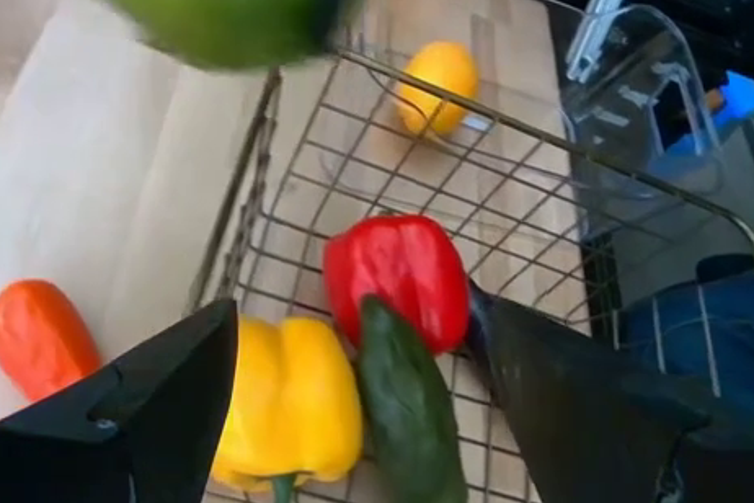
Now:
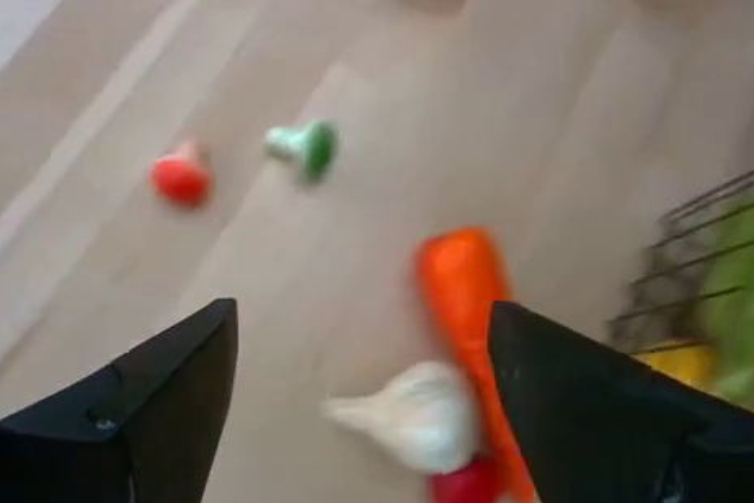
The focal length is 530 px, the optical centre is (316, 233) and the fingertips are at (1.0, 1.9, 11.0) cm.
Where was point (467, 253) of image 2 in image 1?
[26, 303]
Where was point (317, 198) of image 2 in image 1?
out of view
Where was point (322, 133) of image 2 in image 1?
out of view
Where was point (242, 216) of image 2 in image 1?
out of view
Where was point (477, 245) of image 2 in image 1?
[35, 294]
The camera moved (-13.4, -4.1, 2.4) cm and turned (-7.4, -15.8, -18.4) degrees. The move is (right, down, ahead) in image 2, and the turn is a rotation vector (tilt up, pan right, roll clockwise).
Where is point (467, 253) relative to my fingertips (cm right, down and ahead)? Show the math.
In image 1: (26, 303)
Lens distortion: small
Corrected for the turn = (26, 303) rotated by (7.4, 15.8, 18.4) degrees = (197, 168)
Shift in x = 197 - 467 = -270 px
Pixels from centre = 197 - 316 = -119 px
Depth = (focal length * move right - pixels from centre * move ahead) / shift = (530 * (-13.4) - (-119) * 2.4) / (-270) = (-7102 - (-285.6)) / (-270) = -6816.4 / (-270) = 25.2 cm
Right of the camera = (x - centre x) * depth / focal length = (467 - 316) * 25.2 / 530 = 7.2 cm
Down from the camera = (y - centre y) * depth / focal length = (253 - 233) * 25.2 / 530 = 1.0 cm
From the fingertips = (right, down, depth) - fingertips = (7.2, 1.0, 25.2) - (1.0, 1.9, 11.0) = (6.2, -0.9, 14.2) cm
Is that point where the fingertips would close? no
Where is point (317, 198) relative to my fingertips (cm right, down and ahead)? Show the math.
In image 1: out of view, so can't triangulate
Estimated depth ≈ 27.4 cm
Right of the camera = (x - centre x) * depth / focal length = (317 - 316) * 27.4 / 530 = 0.1 cm
Down from the camera = (y - centre y) * depth / focal length = (198 - 233) * 27.4 / 530 = -1.8 cm
From the fingertips = (right, down, depth) - fingertips = (0.1, -1.8, 27.4) - (1.0, 1.9, 11.0) = (-0.9, -3.7, 16.4) cm
Is that point where the fingertips would close? no
